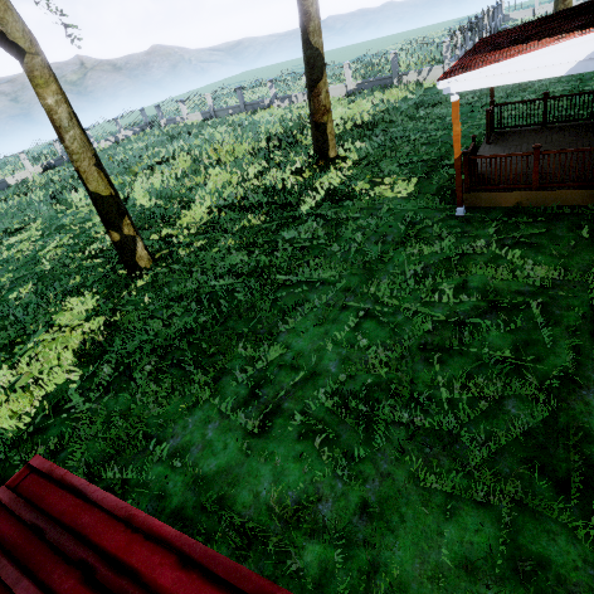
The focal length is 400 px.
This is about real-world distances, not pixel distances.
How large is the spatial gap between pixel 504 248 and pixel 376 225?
124 inches

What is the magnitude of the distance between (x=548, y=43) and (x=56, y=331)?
12.2 meters

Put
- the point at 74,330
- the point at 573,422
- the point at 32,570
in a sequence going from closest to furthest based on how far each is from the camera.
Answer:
the point at 32,570 < the point at 573,422 < the point at 74,330

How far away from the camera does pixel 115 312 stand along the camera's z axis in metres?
9.72

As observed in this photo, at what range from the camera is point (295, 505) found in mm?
5025

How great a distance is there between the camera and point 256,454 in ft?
18.8

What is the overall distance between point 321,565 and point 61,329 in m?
8.40

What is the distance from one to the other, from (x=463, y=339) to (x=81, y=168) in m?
9.83

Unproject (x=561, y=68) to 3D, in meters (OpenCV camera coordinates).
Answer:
(4.86, -4.22, 7.10)

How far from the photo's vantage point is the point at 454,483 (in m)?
4.79

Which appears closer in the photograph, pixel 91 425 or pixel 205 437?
pixel 205 437

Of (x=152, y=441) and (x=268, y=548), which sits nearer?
(x=268, y=548)

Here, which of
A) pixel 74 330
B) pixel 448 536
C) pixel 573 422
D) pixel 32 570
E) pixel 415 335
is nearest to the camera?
pixel 32 570

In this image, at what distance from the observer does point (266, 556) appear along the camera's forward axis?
4662 millimetres

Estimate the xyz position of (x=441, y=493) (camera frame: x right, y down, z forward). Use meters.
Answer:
(1.60, 2.16, 4.74)

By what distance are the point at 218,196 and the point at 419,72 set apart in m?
17.9

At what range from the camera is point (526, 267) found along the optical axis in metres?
7.37

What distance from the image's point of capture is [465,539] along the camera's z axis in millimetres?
4341

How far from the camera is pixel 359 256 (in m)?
8.93

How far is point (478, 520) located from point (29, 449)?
22.0 feet

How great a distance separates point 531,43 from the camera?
25.3ft

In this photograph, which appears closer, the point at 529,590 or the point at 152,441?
the point at 529,590

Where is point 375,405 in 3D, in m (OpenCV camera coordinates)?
(1.11, 1.50, 5.89)
